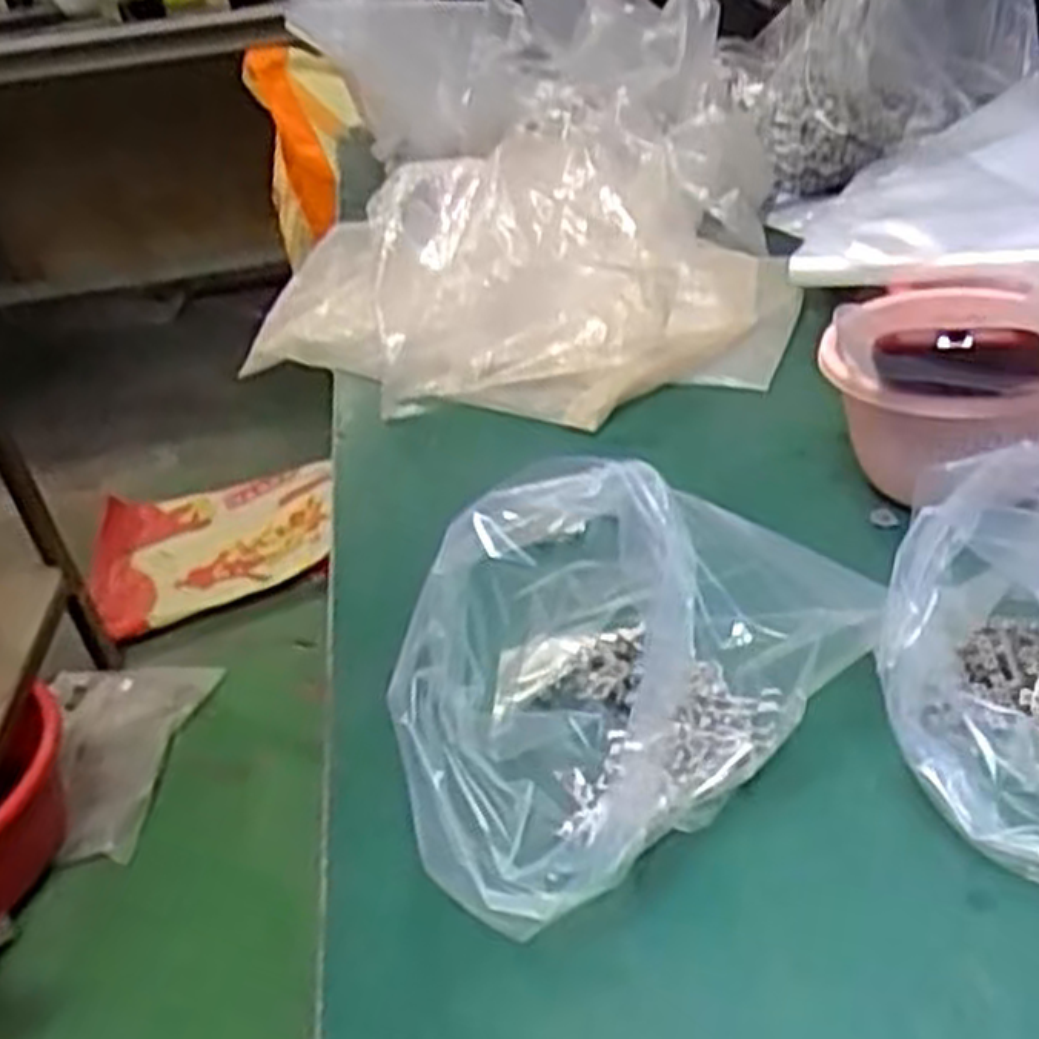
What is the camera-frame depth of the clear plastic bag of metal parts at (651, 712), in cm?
47.1
